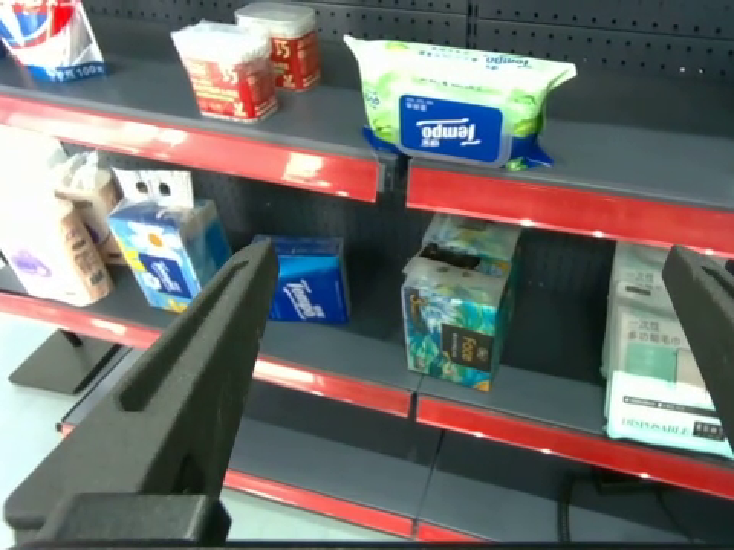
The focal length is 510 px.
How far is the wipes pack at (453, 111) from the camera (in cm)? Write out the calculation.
Real size: about 9.8 cm
Endpoints: (447, 161), (461, 49)
Apparent size = sqrt((461 - 447)^2 + (161 - 49)^2) = 113 px
Distance = focal length * real size / apparent size = 510 * 9.8 / 113 = 44.2 cm
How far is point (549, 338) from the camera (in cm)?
84.2
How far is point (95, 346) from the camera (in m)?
1.47
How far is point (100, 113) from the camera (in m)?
0.57
